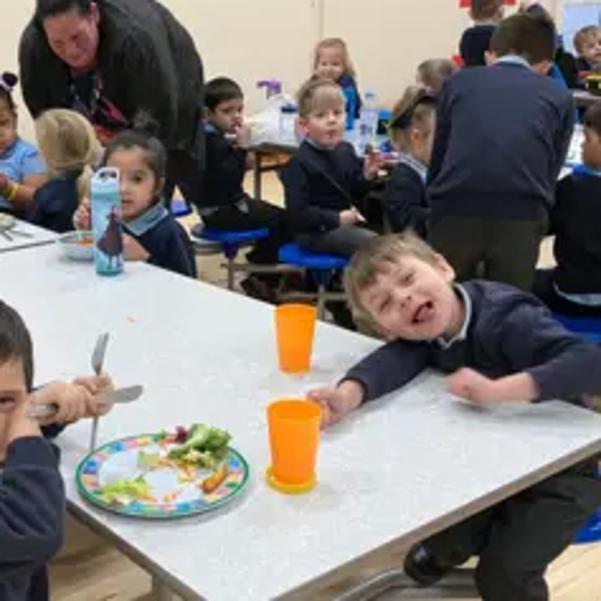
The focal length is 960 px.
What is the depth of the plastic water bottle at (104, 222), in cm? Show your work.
Opposite edges: (103, 167), (108, 276)
Actual span ≈ 27.4 cm
Apparent span = √((108 − 103)² + (276 − 167)²) = 109 px
Distance from the camera = focal length × actual span / apparent span = 960 × 27.4 / 109 = 241.3 cm
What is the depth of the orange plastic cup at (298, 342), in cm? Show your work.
Opposite edges: (295, 303), (295, 374)
Actual span ≈ 13.2 cm
Apparent span = 374 − 303 = 71 px
Distance from the camera = focal length × actual span / apparent span = 960 × 13.2 / 71 = 178.5 cm
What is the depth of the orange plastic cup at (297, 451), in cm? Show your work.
Opposite edges: (294, 398), (294, 493)
Actual span ≈ 13.6 cm
Apparent span = 493 − 398 = 95 px
Distance from the camera = focal length × actual span / apparent span = 960 × 13.6 / 95 = 137.4 cm
